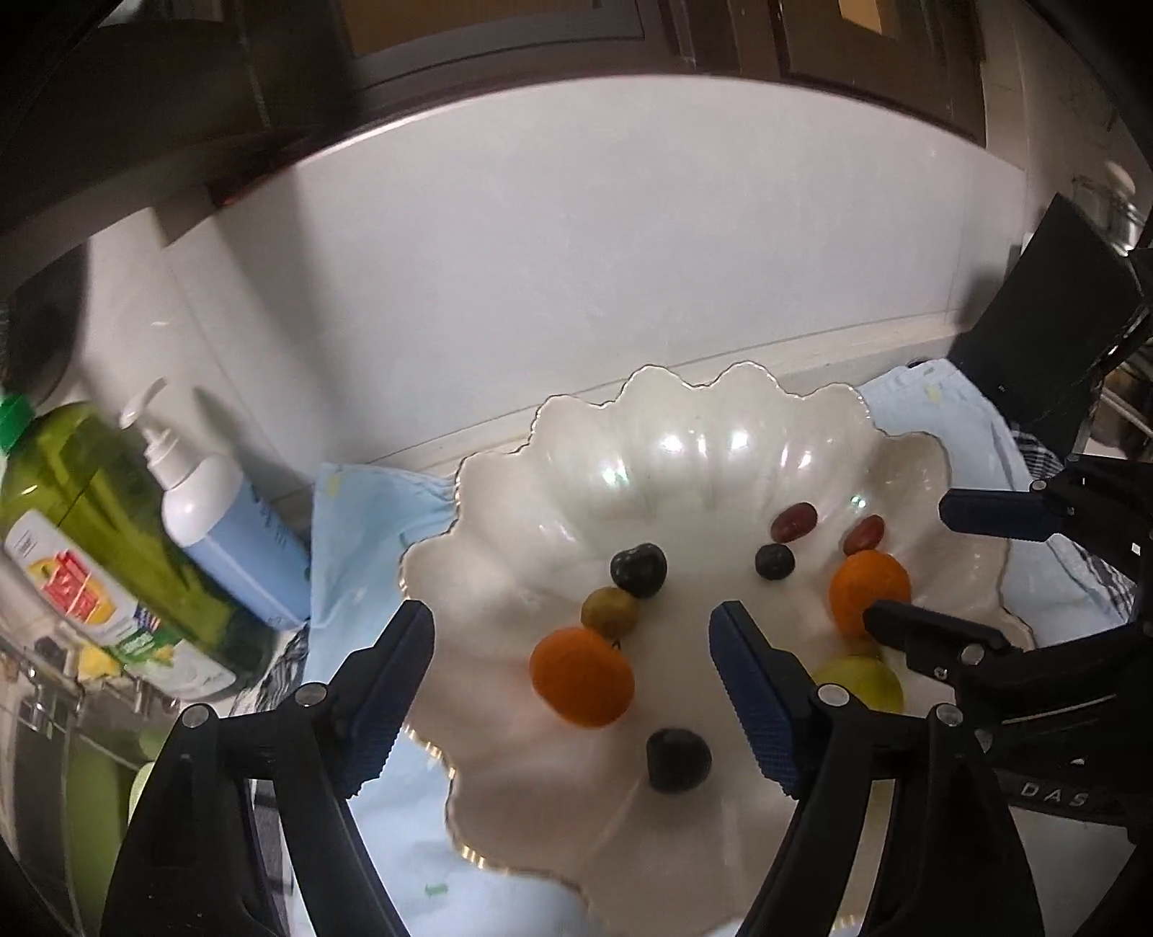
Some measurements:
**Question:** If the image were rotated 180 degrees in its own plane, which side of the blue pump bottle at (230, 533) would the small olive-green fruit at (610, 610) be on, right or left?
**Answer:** left

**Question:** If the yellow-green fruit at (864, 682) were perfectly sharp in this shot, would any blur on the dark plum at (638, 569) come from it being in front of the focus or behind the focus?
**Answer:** behind the focus

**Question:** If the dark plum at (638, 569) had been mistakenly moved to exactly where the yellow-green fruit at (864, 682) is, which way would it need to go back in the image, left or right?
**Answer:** left

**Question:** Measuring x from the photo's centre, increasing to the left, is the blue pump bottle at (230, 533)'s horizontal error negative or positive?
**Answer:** positive

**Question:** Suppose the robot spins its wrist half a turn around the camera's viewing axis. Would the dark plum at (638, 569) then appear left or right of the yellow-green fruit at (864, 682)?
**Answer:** right

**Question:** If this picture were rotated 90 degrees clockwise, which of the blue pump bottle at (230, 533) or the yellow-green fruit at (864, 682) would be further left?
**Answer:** the yellow-green fruit

